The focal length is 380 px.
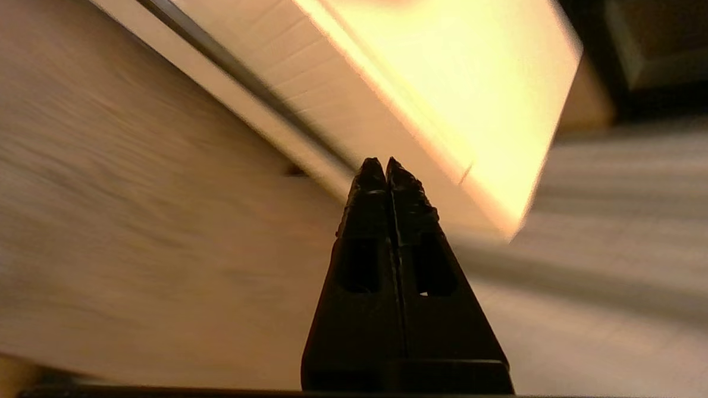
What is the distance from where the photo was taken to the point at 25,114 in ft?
1.732

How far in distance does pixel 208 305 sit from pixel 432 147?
0.526 meters

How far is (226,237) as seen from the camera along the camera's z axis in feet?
2.305

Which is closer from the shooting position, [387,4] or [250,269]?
[387,4]

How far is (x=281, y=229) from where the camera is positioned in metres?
0.767

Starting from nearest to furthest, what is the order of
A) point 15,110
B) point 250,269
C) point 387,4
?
point 387,4
point 15,110
point 250,269

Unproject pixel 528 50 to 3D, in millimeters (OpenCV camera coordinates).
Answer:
(194, -166, 426)

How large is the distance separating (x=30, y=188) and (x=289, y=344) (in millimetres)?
514

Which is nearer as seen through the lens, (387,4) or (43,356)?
(387,4)

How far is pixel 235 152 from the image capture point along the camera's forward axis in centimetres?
71.1

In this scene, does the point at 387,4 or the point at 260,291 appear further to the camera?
the point at 260,291

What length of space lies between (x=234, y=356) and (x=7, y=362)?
32.8 centimetres

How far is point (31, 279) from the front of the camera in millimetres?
537

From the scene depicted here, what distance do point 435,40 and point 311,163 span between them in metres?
0.287

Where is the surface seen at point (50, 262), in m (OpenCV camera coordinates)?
(-0.445, 0.094, 0.551)

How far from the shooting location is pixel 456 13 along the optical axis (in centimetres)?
35.6

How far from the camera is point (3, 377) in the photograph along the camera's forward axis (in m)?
0.520

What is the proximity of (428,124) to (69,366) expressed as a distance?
2.053 ft

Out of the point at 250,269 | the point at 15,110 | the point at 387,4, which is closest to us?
the point at 387,4

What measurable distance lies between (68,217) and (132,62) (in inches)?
10.28

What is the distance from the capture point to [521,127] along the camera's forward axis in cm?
42.6

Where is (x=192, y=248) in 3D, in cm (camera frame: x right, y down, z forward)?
(-28.4, 8.7, 66.8)

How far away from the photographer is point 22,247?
0.531 meters
